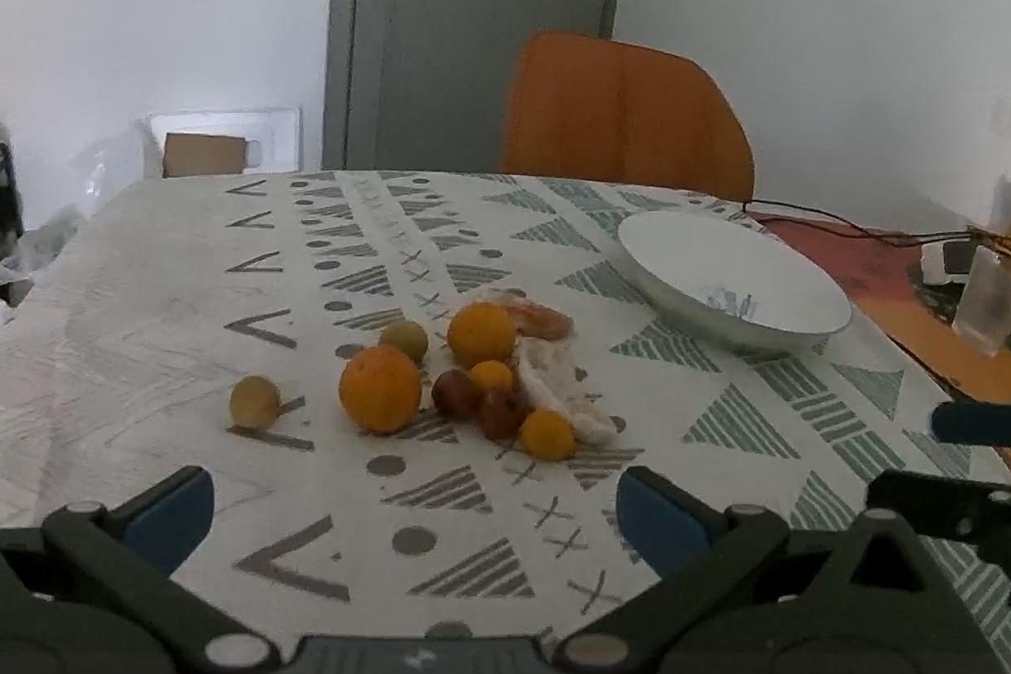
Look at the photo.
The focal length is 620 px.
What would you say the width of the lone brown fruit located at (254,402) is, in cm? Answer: Maybe 2.7 centimeters.
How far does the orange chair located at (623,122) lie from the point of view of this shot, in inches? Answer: 36.9 inches, roughly.
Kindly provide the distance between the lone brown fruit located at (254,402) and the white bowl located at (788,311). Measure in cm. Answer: About 41.6 centimeters apart.
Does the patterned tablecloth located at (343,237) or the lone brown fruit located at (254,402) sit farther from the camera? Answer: I'd go with the patterned tablecloth.
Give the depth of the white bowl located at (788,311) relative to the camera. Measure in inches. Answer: About 17.3 inches from the camera.
